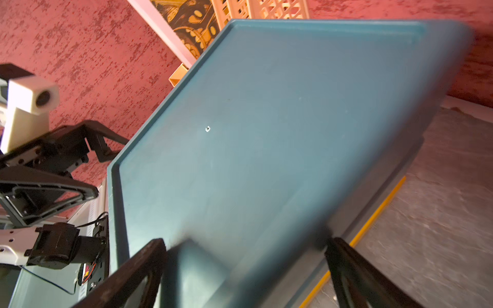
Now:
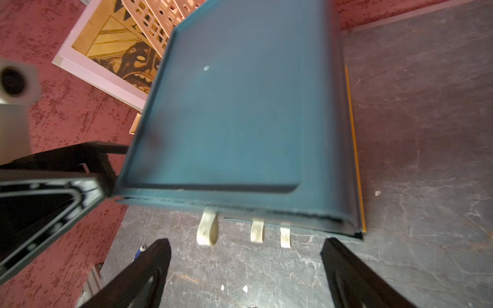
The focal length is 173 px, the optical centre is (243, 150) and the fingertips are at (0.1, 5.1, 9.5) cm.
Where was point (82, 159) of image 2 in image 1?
[84, 134]
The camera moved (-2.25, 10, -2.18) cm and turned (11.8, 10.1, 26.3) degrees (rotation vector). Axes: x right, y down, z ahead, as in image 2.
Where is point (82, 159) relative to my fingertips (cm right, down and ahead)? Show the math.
In image 1: (84, 134)
Lens distortion: small
Corrected for the turn = (84, 134) rotated by (-11.8, -10.1, -26.3) degrees = (27, 270)
Parallax in y = 270 - 159 = 111 px
Pixels from centre = 270 - 150 = 120 px
Depth = (focal length · move down - pixels from centre · move ahead) / parallax = (173 · 10 - 120 · (-2.18)) / 111 = (1730 - (-261.6)) / 111 = 1991.6 / 111 = 17.9 cm
Right of the camera = (x - centre x) · depth / focal length = (82 - 243) · 17.9 / 173 = -16.7 cm
Down from the camera = (y - centre y) · depth / focal length = (159 - 150) · 17.9 / 173 = 0.9 cm
From the fingertips = (right, down, depth) - fingertips = (-16.7, 0.9, 17.9) - (0.1, 5.1, 9.5) = (-16.8, -4.2, 8.4) cm
If I closed now, would that point be between the fingertips? no
